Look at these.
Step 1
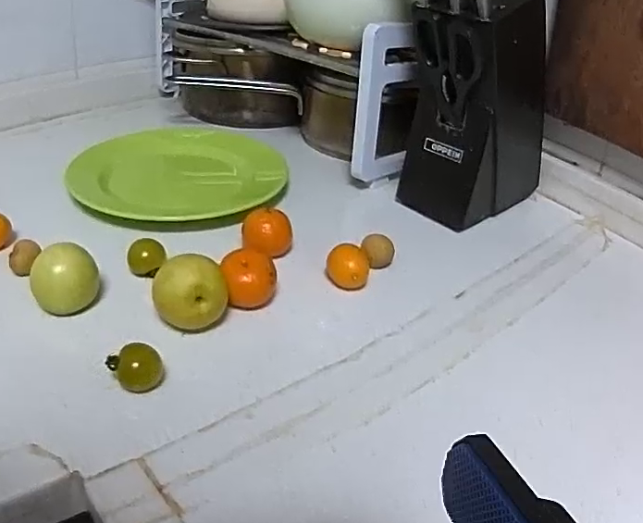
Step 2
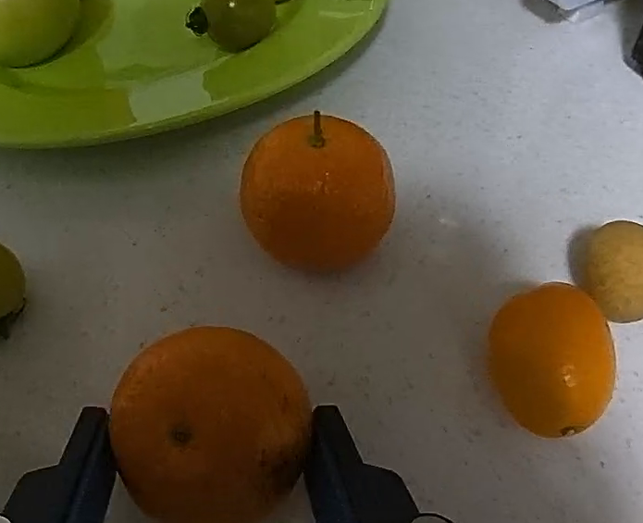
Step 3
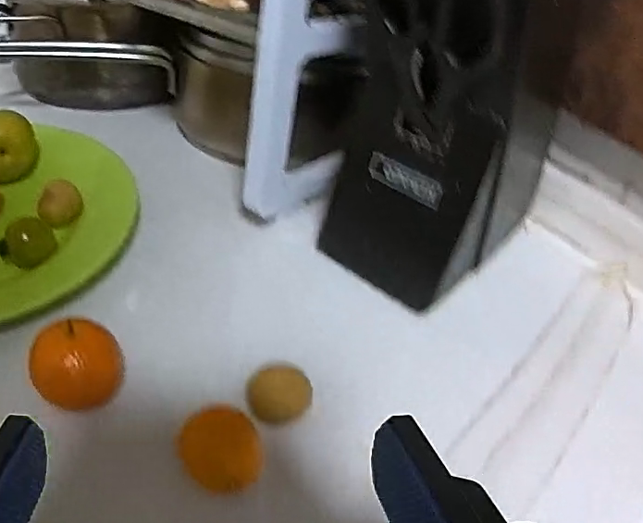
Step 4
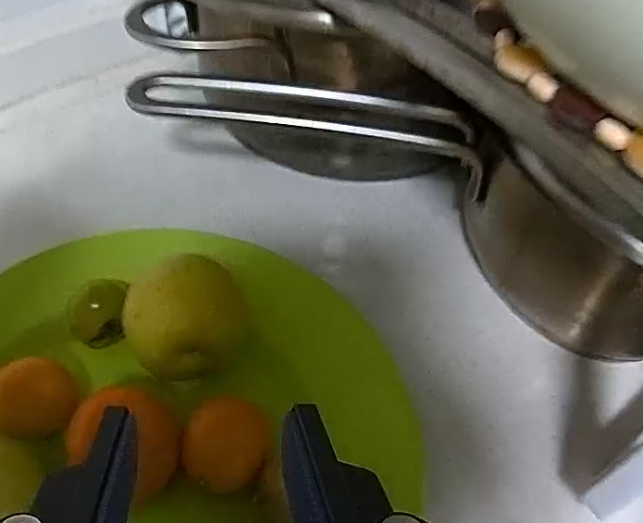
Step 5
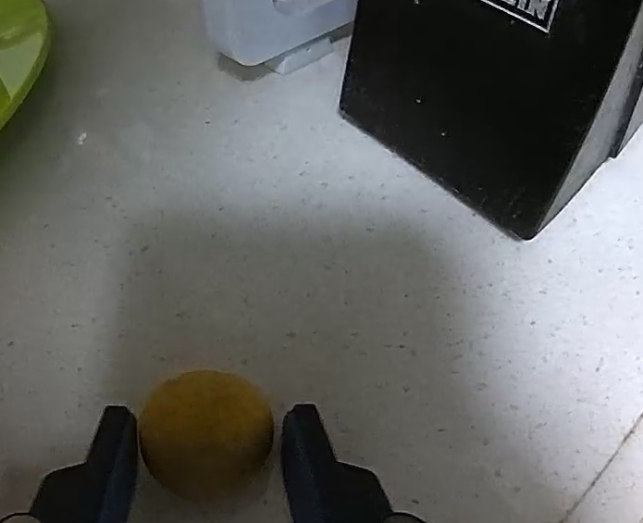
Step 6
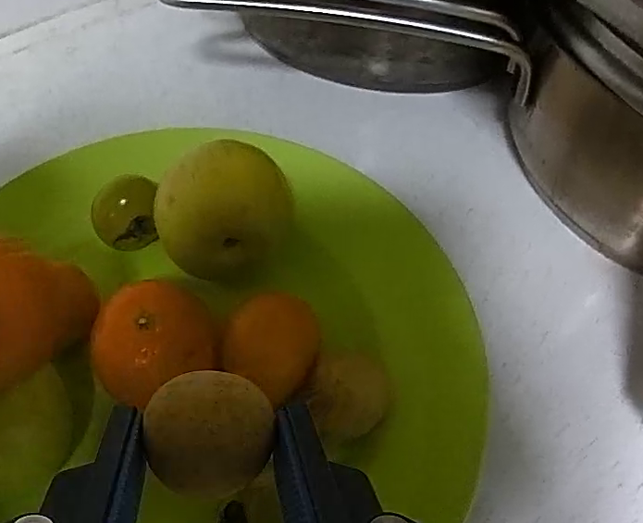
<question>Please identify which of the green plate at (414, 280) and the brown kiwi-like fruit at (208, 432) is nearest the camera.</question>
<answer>the brown kiwi-like fruit</answer>
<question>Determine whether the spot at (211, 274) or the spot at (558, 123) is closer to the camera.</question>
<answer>the spot at (211, 274)</answer>
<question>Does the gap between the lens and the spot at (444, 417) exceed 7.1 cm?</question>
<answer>yes</answer>
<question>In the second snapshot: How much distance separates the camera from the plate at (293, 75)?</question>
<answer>17.6 cm</answer>
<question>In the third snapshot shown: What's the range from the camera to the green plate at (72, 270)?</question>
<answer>27.4 cm</answer>
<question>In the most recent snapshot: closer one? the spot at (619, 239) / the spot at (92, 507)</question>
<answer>the spot at (92, 507)</answer>
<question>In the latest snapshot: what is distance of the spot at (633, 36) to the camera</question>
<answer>13.2 cm</answer>
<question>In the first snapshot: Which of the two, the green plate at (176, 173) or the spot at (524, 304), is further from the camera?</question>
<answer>the green plate at (176, 173)</answer>
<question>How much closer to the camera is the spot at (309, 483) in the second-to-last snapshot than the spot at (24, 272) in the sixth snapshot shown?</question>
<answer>3.9 cm</answer>
